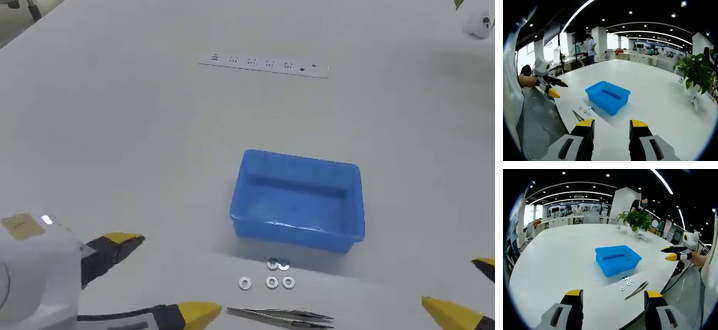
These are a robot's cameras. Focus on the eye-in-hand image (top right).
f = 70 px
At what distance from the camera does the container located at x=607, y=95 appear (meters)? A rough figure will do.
0.34 meters
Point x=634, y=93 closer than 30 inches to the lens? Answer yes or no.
yes
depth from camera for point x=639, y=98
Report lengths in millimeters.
328 millimeters
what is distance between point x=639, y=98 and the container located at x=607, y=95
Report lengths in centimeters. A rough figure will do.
16 centimeters
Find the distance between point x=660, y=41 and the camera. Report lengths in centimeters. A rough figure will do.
370 centimeters
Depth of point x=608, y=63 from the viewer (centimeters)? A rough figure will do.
96 centimeters
